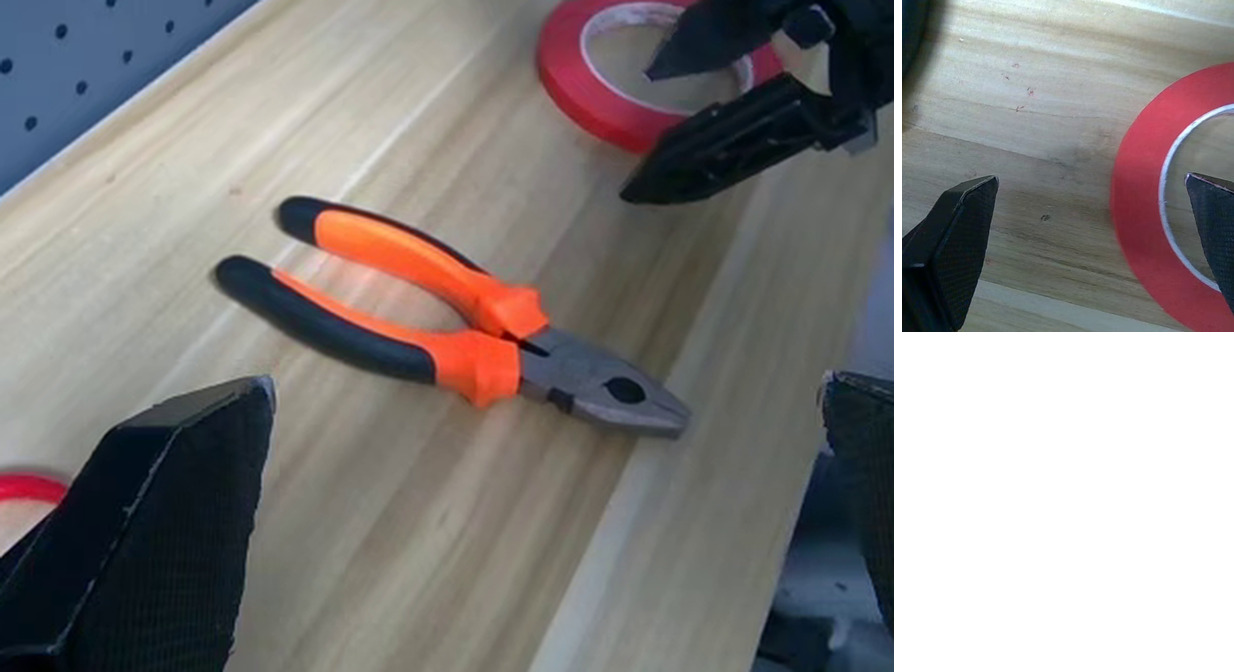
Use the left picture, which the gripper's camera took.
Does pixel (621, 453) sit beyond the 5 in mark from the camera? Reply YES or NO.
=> YES
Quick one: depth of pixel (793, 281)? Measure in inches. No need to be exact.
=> 12
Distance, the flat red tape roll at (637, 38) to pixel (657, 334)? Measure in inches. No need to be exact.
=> 7
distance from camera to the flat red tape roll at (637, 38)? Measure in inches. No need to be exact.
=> 15
